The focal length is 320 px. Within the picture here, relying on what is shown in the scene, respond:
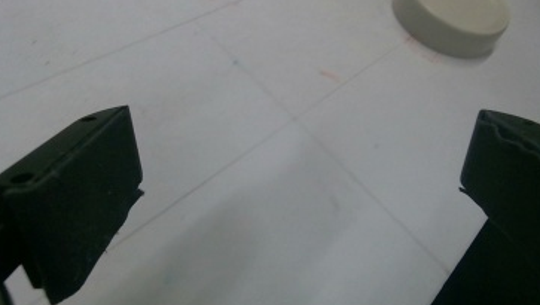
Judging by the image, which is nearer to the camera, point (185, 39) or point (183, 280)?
point (183, 280)

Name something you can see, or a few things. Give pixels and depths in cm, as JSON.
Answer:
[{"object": "round cream lid", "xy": [451, 14], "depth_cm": 21.8}]

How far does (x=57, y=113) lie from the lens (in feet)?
0.511

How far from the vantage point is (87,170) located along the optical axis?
0.221 ft

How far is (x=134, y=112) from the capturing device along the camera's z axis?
163 mm

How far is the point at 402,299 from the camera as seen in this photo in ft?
0.454

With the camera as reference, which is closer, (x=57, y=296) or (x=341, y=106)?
(x=57, y=296)

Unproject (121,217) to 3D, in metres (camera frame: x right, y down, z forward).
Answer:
(-0.036, 0.016, 0.079)

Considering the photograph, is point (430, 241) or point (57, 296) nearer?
point (57, 296)

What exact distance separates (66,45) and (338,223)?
171 millimetres

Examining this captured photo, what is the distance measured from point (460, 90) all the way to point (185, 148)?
182 millimetres

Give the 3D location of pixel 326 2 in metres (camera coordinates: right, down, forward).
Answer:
(0.041, -0.110, 0.233)

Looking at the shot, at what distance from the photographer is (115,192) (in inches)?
2.98

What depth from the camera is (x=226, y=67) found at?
187mm

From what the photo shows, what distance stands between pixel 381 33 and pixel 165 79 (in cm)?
15.1

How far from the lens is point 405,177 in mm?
170

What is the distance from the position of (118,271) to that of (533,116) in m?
0.262

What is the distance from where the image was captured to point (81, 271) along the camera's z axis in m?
0.067
